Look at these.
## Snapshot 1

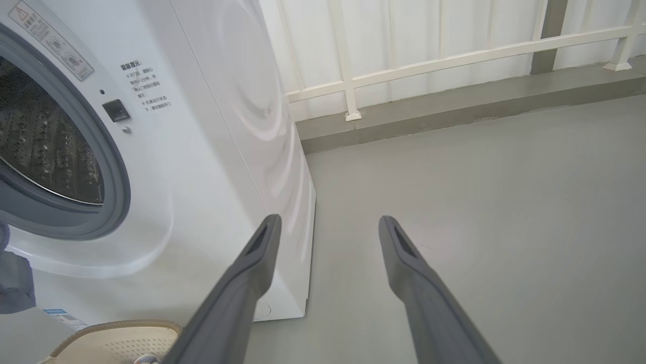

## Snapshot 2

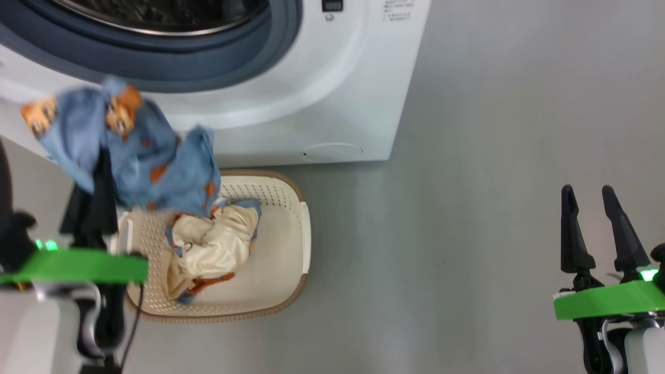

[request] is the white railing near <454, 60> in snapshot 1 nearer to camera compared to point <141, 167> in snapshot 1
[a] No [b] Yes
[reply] [a]
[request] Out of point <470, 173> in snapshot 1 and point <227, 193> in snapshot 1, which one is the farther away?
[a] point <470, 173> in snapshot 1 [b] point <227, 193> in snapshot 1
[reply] [a]
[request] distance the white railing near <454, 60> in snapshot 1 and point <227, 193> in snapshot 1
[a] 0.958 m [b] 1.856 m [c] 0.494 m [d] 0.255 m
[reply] [a]
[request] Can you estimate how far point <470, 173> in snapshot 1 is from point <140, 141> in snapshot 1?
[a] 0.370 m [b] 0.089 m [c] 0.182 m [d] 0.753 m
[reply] [d]
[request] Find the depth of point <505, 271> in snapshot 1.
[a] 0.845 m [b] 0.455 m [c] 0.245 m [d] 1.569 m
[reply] [b]
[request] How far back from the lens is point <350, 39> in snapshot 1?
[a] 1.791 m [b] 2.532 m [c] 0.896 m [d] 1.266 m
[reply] [c]
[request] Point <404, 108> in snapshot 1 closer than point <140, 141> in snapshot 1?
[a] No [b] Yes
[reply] [a]
